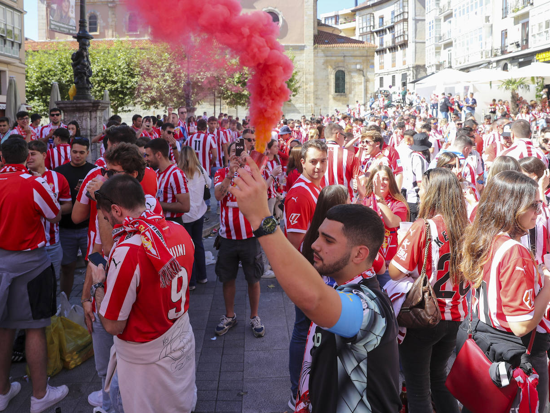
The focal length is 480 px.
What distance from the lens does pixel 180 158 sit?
6775 millimetres

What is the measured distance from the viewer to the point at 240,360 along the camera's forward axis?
469cm

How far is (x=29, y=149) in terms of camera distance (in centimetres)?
498

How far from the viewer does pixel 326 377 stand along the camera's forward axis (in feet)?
6.23

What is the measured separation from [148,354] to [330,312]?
164cm

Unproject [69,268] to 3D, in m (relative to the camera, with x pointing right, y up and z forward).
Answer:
(-2.41, -0.72, 5.65)

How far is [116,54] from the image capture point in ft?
77.0

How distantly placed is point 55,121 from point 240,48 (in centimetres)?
769

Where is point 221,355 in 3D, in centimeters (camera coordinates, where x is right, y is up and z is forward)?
(-53, -149, 478)

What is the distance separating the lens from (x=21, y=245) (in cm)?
395

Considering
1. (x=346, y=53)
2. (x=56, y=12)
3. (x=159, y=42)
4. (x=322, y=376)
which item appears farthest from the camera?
(x=346, y=53)

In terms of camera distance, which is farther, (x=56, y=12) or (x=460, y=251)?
(x=56, y=12)

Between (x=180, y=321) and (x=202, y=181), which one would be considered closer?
(x=180, y=321)

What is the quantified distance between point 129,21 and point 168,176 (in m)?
1.90

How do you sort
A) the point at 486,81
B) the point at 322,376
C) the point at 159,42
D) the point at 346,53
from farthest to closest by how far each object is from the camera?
the point at 346,53 → the point at 486,81 → the point at 159,42 → the point at 322,376

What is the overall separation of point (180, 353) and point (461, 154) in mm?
5362

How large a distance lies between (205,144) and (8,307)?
7.57 metres

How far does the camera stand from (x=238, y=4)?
3986 mm

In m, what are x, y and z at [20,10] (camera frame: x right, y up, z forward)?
(-18.38, 14.19, 34.90)

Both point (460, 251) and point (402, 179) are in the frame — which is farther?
point (402, 179)

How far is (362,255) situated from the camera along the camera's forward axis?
2.10m

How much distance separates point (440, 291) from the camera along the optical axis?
3.24 metres

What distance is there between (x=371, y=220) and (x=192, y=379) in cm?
188
